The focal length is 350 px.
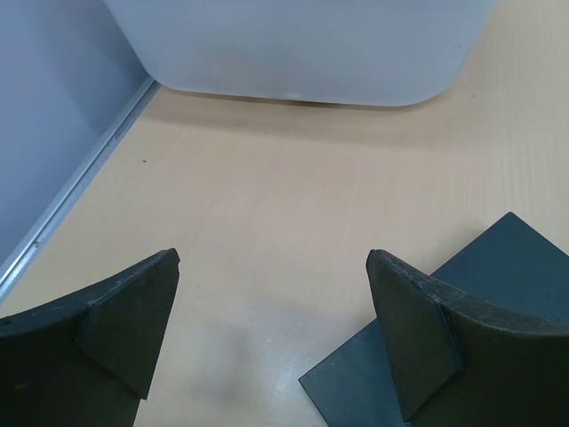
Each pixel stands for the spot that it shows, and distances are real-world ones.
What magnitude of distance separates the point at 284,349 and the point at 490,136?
0.724ft

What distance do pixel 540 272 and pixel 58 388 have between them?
217 millimetres

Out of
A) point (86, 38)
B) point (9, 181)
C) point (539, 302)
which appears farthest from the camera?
point (86, 38)

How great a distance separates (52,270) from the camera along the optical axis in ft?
0.812

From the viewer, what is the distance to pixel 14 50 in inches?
10.50

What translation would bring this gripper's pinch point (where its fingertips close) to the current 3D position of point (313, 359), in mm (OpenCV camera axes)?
(21, 64, 48)

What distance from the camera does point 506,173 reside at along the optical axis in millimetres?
248

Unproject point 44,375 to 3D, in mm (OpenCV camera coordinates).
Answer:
(-49, 32, 69)

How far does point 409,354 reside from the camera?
0.104 metres

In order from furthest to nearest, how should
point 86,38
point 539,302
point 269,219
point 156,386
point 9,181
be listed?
point 86,38 → point 9,181 → point 269,219 → point 156,386 → point 539,302

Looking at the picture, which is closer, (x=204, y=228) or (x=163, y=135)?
(x=204, y=228)

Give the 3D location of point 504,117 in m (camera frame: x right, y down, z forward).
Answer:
(0.174, -0.080, 0.275)

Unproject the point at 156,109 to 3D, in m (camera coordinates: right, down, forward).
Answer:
(-0.123, -0.102, 0.327)

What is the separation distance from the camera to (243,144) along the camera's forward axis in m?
0.291

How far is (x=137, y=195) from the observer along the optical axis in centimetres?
27.5

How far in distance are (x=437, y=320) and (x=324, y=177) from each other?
0.189 m

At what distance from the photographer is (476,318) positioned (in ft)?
0.241

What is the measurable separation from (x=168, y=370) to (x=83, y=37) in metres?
0.303

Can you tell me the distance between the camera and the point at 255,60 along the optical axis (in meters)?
0.267

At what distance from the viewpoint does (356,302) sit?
21.2 cm

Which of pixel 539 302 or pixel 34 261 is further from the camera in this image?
pixel 34 261

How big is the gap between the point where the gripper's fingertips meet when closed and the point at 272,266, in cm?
8.3

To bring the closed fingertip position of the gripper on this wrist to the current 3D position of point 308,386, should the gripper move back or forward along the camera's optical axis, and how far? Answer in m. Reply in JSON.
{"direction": "forward", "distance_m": 0.019}

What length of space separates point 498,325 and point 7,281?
1.027 feet

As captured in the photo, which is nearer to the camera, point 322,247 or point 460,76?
point 322,247

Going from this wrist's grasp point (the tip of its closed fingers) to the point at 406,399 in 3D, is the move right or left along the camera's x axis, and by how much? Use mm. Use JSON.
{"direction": "right", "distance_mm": 43}

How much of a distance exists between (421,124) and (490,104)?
61 millimetres
